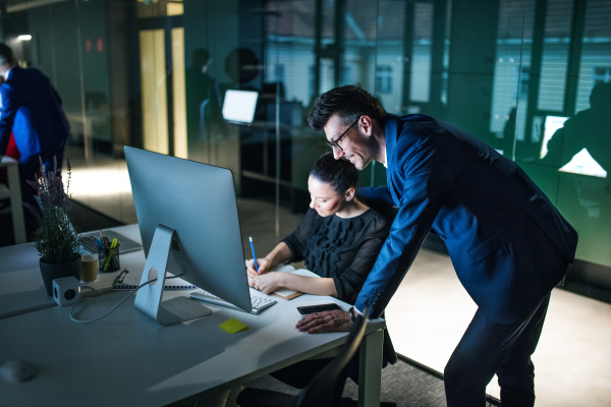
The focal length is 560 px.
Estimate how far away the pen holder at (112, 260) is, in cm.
225.6
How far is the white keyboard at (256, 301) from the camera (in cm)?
196.5
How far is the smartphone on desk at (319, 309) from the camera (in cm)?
189.6
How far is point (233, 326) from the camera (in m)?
1.766
